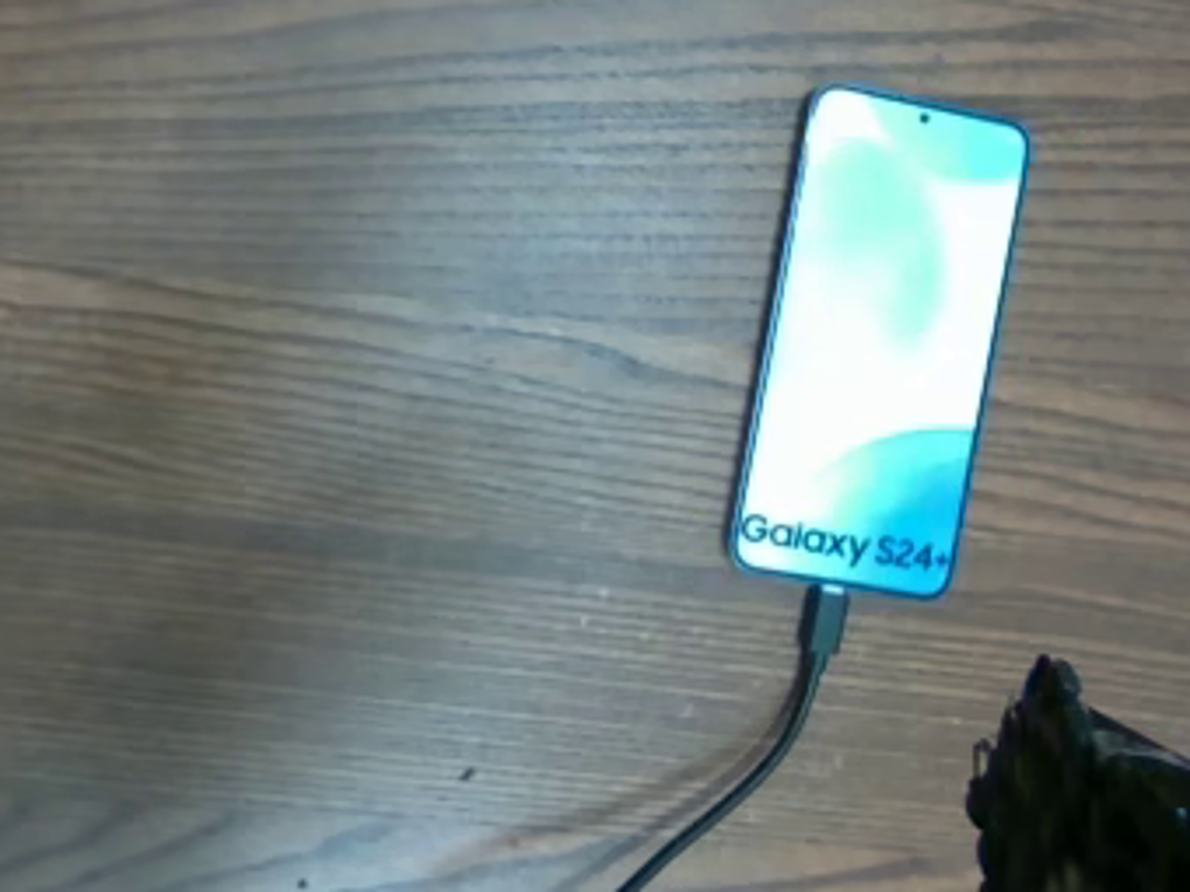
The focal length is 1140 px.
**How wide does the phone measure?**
0.076 m.

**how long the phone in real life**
0.156 m.

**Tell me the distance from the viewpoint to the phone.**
0.364 m.

